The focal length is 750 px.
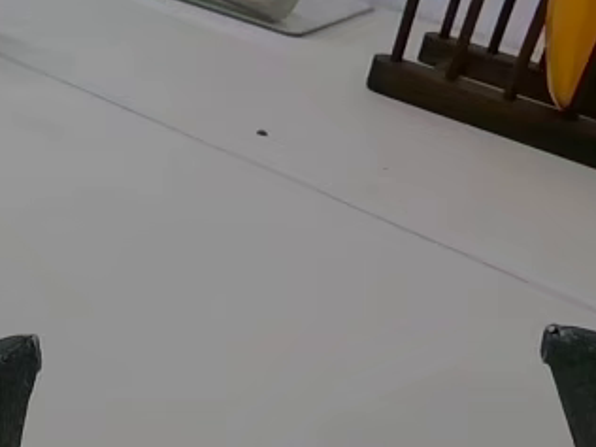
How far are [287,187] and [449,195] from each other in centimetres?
8.3

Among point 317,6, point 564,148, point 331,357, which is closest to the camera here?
point 331,357

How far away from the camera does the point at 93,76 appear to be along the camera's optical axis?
1.331 ft

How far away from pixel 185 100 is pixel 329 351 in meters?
0.21

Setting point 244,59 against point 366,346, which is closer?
point 366,346

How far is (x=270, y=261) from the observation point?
27.5 cm

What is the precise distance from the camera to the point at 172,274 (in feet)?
0.83

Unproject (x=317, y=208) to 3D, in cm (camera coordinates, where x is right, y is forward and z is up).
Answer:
(0.8, 32.2, 0.6)

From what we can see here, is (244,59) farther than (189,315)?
Yes

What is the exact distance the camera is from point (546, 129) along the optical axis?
17.46 inches

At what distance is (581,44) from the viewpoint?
408 millimetres

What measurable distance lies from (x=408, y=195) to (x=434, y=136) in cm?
8.8

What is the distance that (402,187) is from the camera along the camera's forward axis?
360 mm

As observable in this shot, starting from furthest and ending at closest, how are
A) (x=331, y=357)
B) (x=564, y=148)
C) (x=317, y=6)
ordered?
(x=317, y=6)
(x=564, y=148)
(x=331, y=357)

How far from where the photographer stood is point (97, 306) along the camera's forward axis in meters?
0.23

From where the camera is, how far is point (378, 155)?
390 millimetres

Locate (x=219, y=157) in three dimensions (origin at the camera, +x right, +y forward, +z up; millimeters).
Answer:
(-37, 347, 30)

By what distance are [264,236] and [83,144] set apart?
0.10 meters

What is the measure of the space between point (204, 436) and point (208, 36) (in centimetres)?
36.9

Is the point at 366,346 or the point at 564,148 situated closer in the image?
the point at 366,346

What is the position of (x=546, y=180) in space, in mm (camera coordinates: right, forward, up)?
(129, 409, 22)

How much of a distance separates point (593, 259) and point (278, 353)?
0.17m

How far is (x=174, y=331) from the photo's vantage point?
0.23 meters
